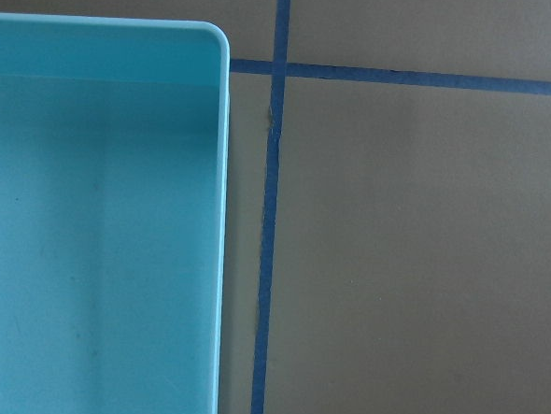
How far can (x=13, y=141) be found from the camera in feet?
1.083

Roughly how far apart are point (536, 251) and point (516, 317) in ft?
0.181

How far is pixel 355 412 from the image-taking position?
0.346 m

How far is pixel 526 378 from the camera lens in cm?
34.6

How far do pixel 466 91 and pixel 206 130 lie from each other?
0.204m

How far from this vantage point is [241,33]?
330 mm

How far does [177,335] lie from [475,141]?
0.915ft

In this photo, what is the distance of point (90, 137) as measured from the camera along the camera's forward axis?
0.330 m

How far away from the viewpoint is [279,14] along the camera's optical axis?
330mm

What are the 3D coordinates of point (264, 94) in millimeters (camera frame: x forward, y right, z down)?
(333, -8, -86)

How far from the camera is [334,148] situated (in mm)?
335

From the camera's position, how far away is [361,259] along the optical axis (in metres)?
0.340

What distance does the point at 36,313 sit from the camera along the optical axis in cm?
33.7

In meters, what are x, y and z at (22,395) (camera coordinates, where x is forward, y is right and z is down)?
(0.340, -0.198, 0.148)

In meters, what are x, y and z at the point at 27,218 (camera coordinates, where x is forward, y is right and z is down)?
(0.333, -0.189, 0.009)

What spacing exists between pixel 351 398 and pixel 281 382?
58 mm

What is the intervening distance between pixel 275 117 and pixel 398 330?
0.640 ft

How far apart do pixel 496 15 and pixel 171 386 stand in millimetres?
385
